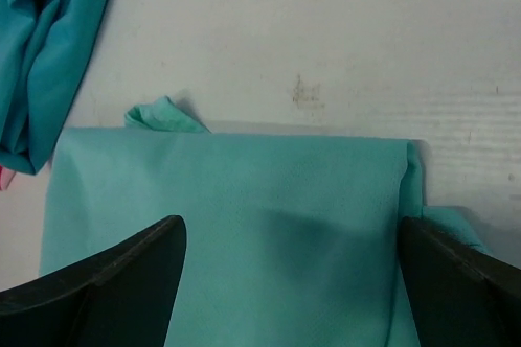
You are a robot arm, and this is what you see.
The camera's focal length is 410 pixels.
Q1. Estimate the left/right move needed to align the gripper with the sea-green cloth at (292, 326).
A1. right 0.3 centimetres

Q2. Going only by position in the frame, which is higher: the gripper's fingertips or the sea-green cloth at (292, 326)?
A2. the gripper's fingertips

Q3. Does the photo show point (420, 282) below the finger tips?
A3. yes

